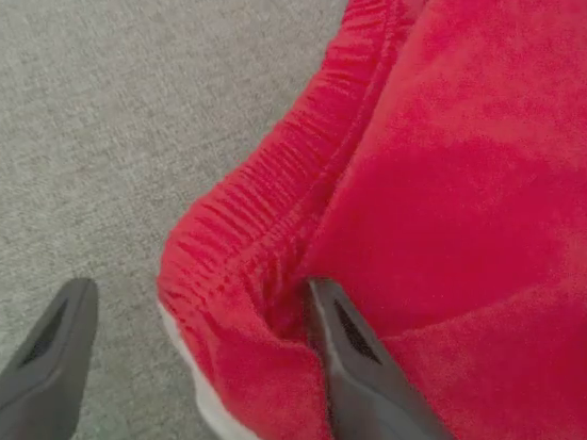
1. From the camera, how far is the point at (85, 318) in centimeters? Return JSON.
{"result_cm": 8.9}
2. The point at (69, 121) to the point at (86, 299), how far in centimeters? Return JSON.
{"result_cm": 6.4}
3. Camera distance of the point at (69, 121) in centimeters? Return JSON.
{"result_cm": 13.5}
